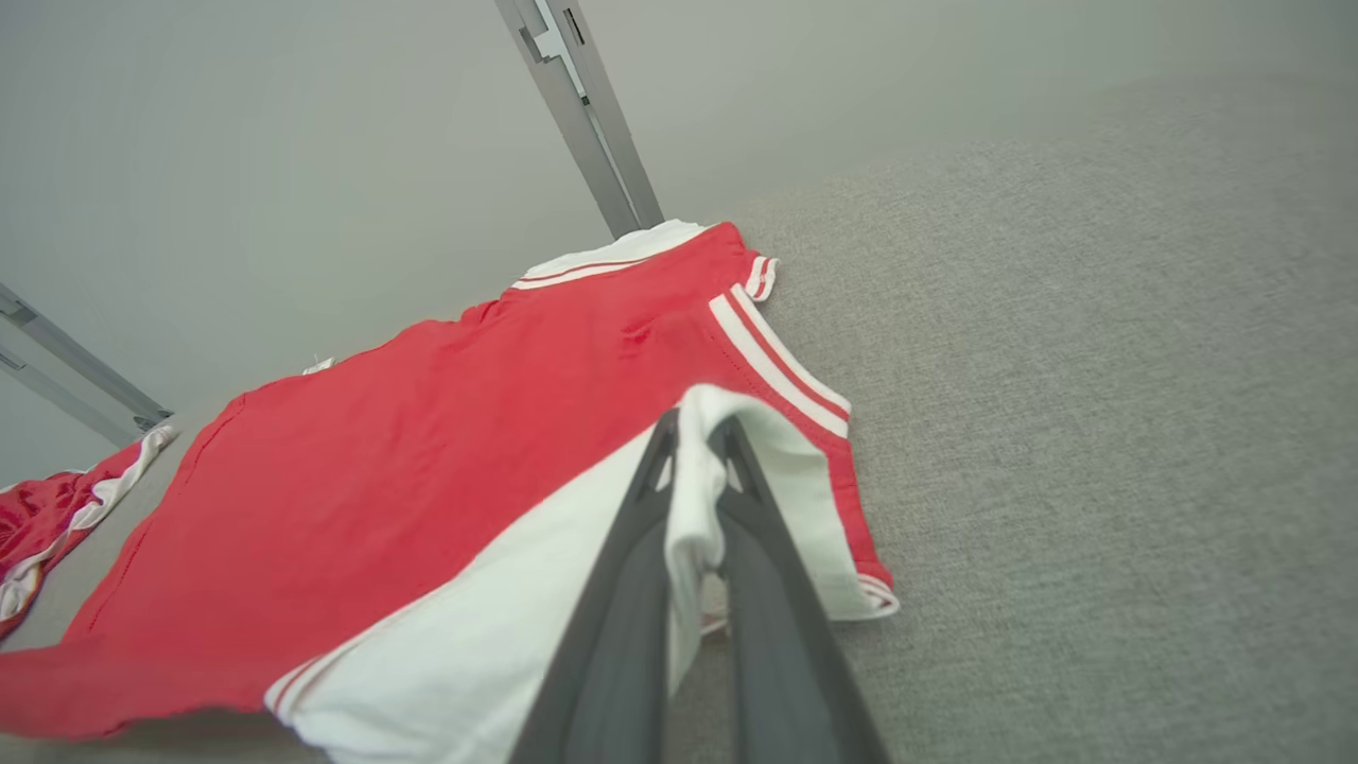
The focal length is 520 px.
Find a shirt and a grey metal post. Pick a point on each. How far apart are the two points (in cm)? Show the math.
Shirt: at (445, 446), depth ≈ 26.1 cm
Grey metal post: at (584, 117), depth ≈ 62.1 cm
Difference in the image plane ≈ 34.7 cm
Depth difference = 62.1 - 26.1 = 36.0 cm
Straight-line distance = √(difference in the image plane² + depth difference²) = √(34.7² + 36.0²) = 50.0 cm
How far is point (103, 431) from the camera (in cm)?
84.1
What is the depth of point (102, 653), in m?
0.24
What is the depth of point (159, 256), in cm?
74.5
